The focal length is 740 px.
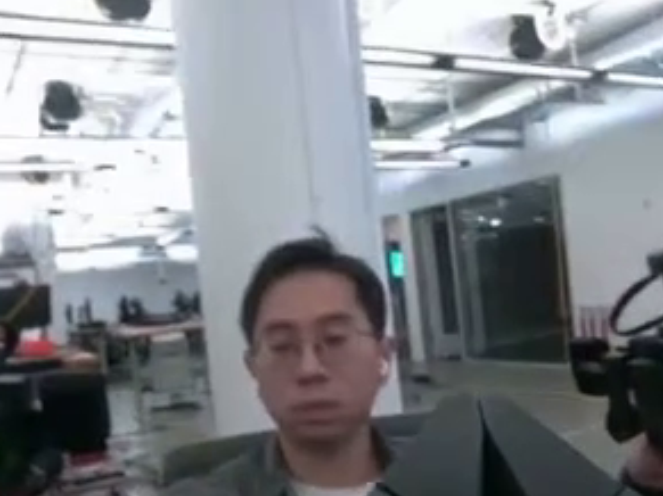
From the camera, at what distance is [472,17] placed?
15.505 feet

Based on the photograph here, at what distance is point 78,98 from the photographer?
5650mm

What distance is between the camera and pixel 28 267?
5.61m

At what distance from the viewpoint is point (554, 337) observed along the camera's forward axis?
5.60 m

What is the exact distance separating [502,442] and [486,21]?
502.6 cm

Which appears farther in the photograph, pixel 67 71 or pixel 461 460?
pixel 67 71

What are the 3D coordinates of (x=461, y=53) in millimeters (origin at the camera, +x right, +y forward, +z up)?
(807, 4551, 1186)

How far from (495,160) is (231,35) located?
133.27 inches

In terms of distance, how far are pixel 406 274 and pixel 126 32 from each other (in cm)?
295.1

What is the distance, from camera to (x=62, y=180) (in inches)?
221.89

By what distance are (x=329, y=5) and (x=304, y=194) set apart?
731 millimetres

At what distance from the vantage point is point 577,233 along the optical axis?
5.58 m

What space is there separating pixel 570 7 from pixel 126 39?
9.037ft

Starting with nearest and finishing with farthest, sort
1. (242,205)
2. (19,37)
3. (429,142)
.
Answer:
(242,205)
(19,37)
(429,142)

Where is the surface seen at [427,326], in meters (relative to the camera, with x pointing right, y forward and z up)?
(0.768, 5.785, -0.623)

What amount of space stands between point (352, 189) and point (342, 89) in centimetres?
38.1

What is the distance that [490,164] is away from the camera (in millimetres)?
5781

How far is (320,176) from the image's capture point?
2787mm

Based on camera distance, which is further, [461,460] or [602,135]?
[602,135]

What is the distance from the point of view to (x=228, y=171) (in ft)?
9.22

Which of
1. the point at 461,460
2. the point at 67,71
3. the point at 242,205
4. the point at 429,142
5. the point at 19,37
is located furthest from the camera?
the point at 429,142

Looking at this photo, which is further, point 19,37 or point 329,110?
point 19,37

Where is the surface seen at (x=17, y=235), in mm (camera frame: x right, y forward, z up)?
(-2223, 5609, 77)
